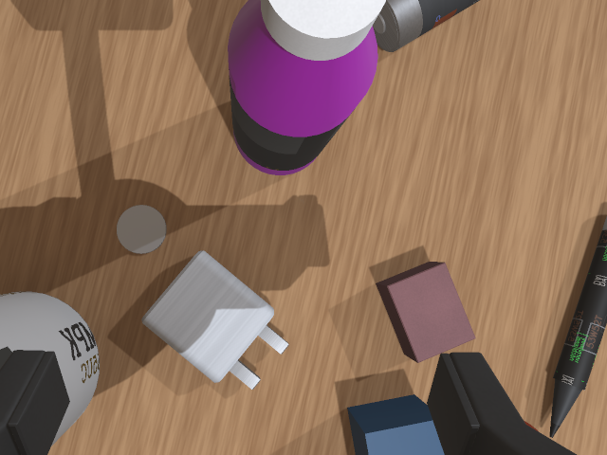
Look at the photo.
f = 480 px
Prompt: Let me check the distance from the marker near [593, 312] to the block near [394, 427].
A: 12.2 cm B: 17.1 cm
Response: A

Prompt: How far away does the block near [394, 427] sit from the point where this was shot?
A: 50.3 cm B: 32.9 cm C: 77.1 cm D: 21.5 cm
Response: D

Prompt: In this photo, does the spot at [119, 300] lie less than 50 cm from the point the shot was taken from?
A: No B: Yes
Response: B

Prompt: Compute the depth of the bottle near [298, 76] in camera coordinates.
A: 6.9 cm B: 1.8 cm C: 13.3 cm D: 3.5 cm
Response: C

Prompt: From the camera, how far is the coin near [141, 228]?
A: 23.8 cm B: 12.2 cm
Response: A

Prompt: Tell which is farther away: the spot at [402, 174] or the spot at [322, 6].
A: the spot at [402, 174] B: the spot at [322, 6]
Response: A

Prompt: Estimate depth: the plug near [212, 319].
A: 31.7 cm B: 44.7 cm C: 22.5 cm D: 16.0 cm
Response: C

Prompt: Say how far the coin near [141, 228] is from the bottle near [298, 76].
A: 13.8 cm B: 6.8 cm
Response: A

